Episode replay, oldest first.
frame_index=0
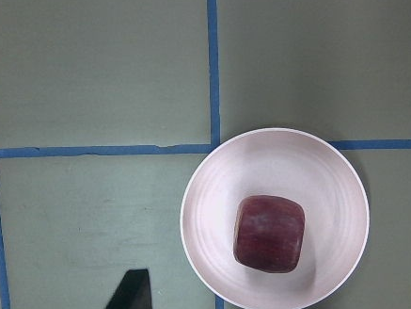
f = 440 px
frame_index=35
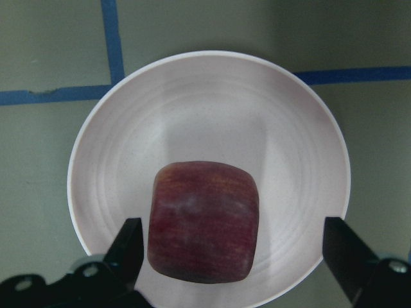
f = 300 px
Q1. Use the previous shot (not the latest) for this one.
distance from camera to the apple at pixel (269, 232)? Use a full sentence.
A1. The range from the camera to the apple at pixel (269, 232) is 395 mm.

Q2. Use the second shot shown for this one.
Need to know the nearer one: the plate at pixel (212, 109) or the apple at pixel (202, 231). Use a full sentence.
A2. The plate at pixel (212, 109) and the apple at pixel (202, 231) differ in depth, and the closer of them is the apple.

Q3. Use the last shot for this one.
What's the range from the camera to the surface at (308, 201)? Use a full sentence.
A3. The surface at (308, 201) lies at roughly 231 mm from the camera.

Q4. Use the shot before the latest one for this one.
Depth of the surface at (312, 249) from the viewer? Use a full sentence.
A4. Seen from the camera, the surface at (312, 249) lies at a depth of 468 mm.

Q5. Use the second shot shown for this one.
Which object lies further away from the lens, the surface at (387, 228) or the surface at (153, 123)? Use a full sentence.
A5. Of the two, the surface at (387, 228) and the surface at (153, 123), the farther is the surface at (387, 228).

